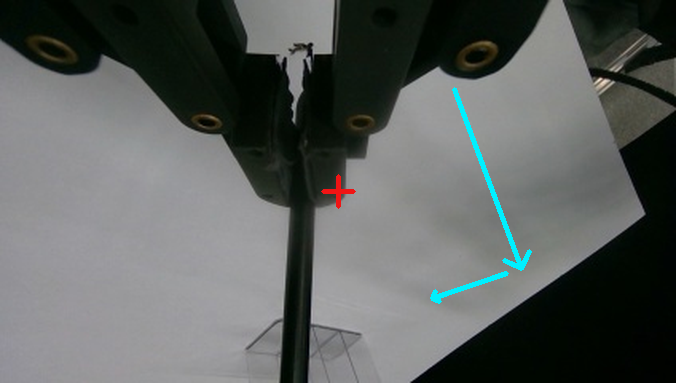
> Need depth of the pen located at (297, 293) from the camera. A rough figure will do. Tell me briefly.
Looks like 8 centimetres.
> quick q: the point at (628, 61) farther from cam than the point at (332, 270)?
Yep
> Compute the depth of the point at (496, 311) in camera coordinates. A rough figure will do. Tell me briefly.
50 centimetres.
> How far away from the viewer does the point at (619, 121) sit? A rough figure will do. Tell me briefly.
137 centimetres.
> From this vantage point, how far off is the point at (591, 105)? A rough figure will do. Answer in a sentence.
It's 28 centimetres away.
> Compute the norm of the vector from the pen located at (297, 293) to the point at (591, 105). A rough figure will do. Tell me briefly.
Just about 31 centimetres.
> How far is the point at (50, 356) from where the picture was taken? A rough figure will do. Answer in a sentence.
I'd say 26 centimetres.
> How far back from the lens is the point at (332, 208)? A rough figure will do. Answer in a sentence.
The point at (332, 208) sits about 26 centimetres away.
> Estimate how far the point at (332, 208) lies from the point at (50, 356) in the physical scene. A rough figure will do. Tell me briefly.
About 24 centimetres apart.
